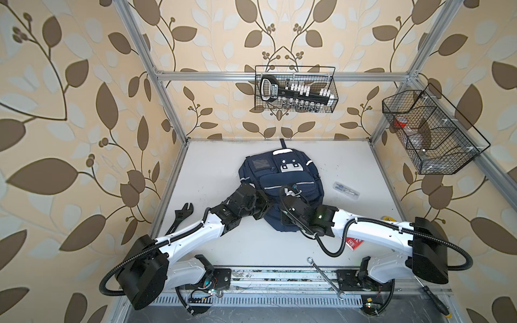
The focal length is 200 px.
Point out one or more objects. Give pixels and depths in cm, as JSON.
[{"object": "silver combination wrench", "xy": [310, 260], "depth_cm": 79.9}, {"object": "red object in basket", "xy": [401, 121], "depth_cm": 81.6}, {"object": "black socket set holder", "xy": [270, 90], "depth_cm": 87.6}]
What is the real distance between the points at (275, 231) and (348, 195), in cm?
41.4
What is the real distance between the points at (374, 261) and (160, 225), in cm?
87.6
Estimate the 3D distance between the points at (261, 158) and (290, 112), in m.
0.32
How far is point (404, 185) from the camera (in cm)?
98.6
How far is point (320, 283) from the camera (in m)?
0.75
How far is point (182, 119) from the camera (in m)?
1.16
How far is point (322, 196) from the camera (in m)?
0.91
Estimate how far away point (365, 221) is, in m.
0.50
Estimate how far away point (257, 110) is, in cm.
113.0
